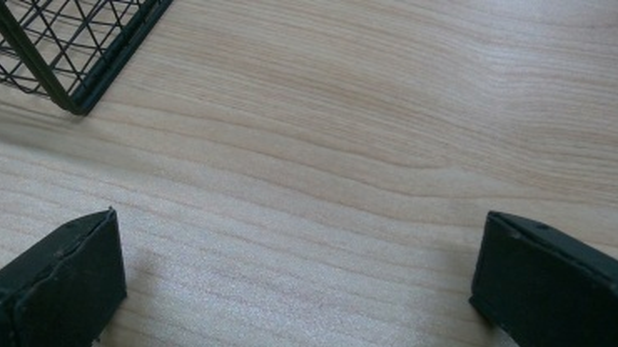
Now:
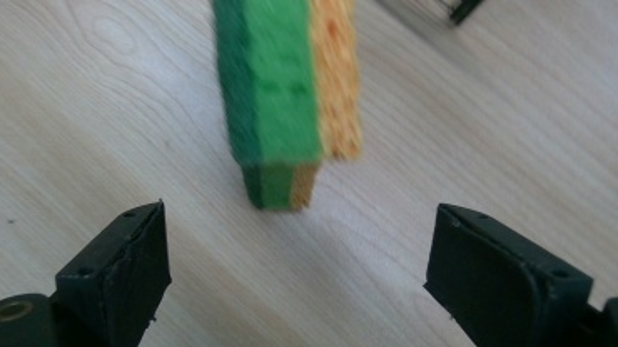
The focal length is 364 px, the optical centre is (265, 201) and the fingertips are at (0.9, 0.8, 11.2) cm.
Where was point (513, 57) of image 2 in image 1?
[196, 126]
